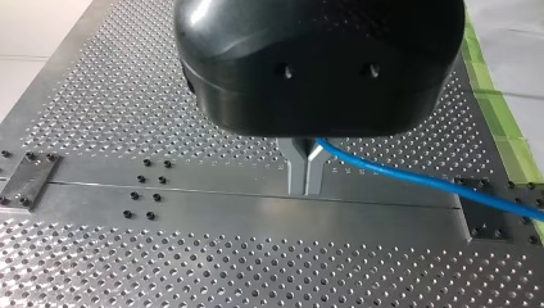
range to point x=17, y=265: 0.468 meters
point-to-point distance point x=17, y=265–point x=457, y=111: 0.682 meters
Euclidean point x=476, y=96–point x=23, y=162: 0.739 meters
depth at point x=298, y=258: 0.486 meters
